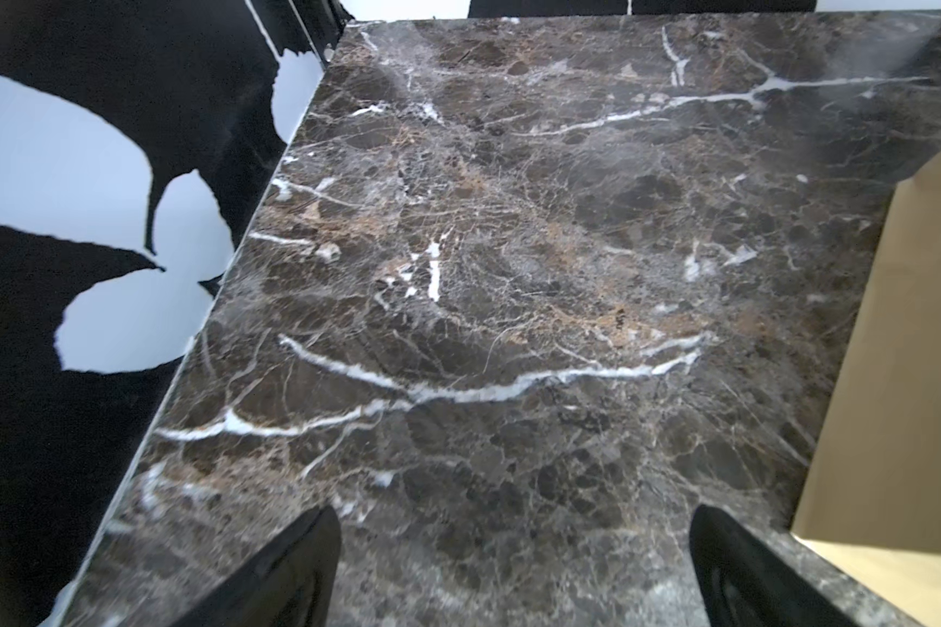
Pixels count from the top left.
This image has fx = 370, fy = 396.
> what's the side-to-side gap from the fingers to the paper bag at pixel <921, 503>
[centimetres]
Right 11.9 cm.
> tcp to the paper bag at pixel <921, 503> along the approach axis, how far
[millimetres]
10 mm.
